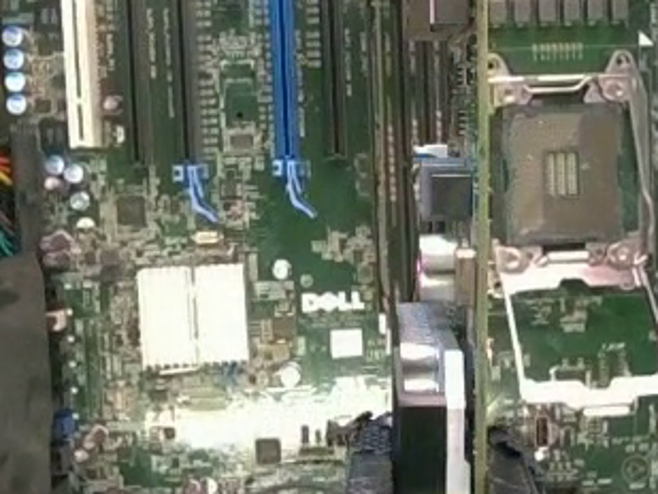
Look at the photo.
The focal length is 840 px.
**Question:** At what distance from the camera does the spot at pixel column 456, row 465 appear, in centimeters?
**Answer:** Its depth is about 13.2 centimeters.

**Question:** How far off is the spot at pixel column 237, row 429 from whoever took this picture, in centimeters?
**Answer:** It's roughly 36.9 centimeters from the lens.

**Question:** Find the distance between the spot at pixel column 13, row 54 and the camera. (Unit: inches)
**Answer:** The camera is 13.6 inches from the spot at pixel column 13, row 54.

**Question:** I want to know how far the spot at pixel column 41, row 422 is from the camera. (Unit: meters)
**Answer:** Around 0.337 meters.

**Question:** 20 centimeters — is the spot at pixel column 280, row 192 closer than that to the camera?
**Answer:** No.

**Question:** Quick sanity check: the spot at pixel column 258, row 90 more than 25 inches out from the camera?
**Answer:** No.

